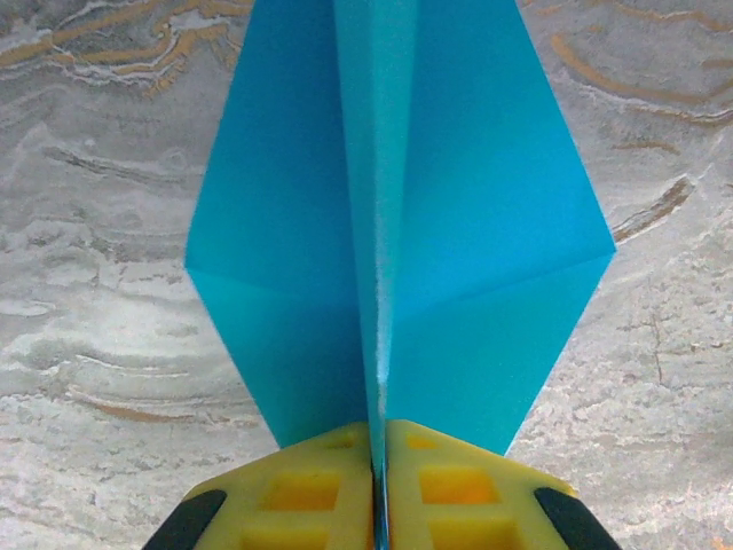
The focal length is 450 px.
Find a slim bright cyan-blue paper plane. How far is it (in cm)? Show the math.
Position in the image: (410, 323)
Endpoints: (195, 215), (607, 230)
Span in pixels = √((607 − 195)² + (230 − 215)²) = 412 px
Real span ≈ 7.9 cm
Distance from the camera = focal length × real span ÷ span in pixels = 450 × 7.9 ÷ 412 = 8.6 cm
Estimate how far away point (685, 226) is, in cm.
11.6
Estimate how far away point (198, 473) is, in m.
0.111
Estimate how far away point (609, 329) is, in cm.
11.9
